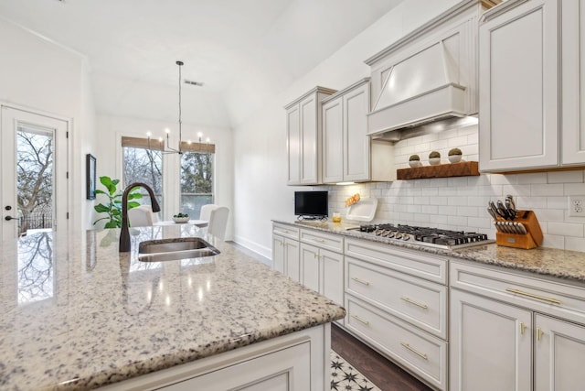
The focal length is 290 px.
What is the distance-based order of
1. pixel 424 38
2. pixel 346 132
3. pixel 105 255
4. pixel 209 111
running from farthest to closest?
pixel 209 111, pixel 346 132, pixel 424 38, pixel 105 255

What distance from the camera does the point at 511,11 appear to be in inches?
66.2

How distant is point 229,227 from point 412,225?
534cm

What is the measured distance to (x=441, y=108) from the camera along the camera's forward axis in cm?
196

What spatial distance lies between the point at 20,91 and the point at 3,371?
14.5ft

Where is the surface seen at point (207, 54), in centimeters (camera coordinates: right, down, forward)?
(-138, -227, 466)

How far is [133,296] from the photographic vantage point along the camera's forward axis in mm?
871

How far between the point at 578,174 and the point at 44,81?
5521 mm

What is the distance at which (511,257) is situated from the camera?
1.54 meters

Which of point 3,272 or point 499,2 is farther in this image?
point 499,2

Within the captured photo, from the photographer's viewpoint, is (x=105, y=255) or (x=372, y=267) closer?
(x=105, y=255)

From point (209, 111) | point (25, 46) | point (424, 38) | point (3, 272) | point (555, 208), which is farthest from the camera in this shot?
point (209, 111)

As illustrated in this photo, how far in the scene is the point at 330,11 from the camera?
3197 mm

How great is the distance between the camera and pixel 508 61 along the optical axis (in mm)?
1696

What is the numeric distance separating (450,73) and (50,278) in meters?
2.46

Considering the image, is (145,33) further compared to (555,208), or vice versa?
(145,33)

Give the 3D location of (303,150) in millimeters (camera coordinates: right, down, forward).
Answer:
(144, -564, 3648)

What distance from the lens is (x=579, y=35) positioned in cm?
143

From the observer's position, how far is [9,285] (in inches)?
38.7

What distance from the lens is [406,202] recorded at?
108 inches

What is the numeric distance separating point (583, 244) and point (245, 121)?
5.95 meters

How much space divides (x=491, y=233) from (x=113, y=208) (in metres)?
6.15

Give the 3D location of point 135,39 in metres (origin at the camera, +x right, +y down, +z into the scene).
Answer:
(-2.27, -2.25, 4.19)
